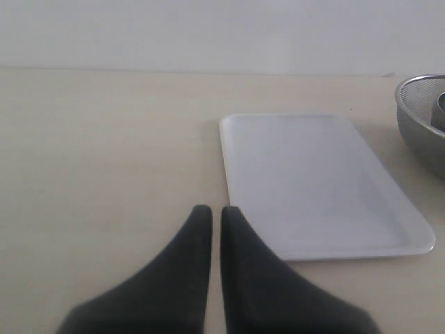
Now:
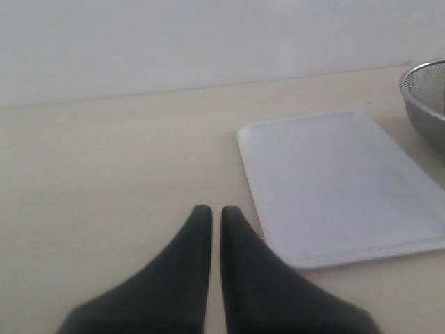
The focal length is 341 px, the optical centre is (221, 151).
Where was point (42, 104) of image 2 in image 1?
[20, 67]
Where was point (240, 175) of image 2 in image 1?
[219, 165]
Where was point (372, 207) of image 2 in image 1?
[343, 210]
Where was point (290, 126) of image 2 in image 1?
[273, 122]
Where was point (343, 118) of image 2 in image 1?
[325, 121]
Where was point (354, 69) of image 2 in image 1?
[341, 74]
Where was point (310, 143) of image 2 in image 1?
[291, 141]
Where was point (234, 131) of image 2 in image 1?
[217, 120]
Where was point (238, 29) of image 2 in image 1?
[232, 18]
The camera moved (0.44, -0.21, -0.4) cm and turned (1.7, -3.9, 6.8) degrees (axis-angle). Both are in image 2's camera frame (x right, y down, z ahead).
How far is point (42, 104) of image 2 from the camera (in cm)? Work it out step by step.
Same point in image 1: (20, 67)
Lens distortion: small
With the camera's turn undone = (20, 67) rotated by (-1.7, 3.9, -6.8) degrees = (44, 102)
Shift in x = 44 − 42 = 2 px, too small to triangulate
Depth by eye ≈ 66.6 cm
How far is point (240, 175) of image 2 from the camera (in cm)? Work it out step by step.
Same point in image 1: (219, 165)
Lens distortion: small
With the camera's turn undone = (219, 165) rotated by (-1.7, 3.9, -6.8) degrees = (244, 174)
Shift in x = 244 − 240 = 4 px, too small to triangulate
Depth by eye ≈ 42.7 cm
